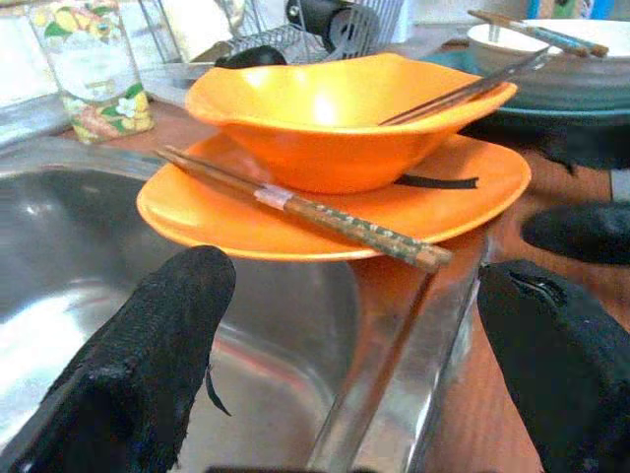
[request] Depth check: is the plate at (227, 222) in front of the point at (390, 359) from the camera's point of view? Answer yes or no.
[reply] no
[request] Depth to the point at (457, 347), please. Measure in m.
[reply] From the lens, the point at (457, 347) is about 0.160 m away.
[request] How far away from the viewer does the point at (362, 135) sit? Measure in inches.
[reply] The point at (362, 135) sits 6.8 in from the camera.
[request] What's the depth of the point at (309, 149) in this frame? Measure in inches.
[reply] The point at (309, 149) appears at a camera distance of 7.3 in.
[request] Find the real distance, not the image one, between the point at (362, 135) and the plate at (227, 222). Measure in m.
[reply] distance from the point at (362, 135) to the plate at (227, 222) is roughly 0.086 m
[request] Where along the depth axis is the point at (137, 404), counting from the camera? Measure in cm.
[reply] The range from the camera to the point at (137, 404) is 6.1 cm.
